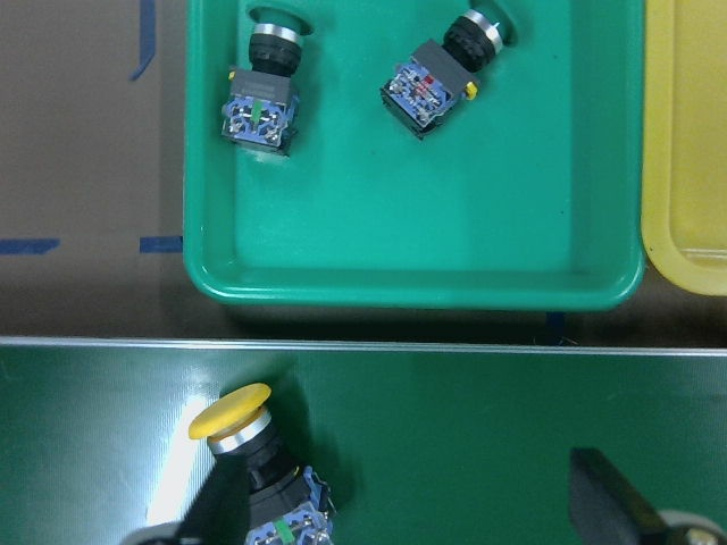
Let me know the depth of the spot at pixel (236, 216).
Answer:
Roughly 12.4 in.
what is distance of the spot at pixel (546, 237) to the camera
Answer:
Estimated at 12.0 in.
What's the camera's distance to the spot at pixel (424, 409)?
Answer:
Estimated at 9.7 in.
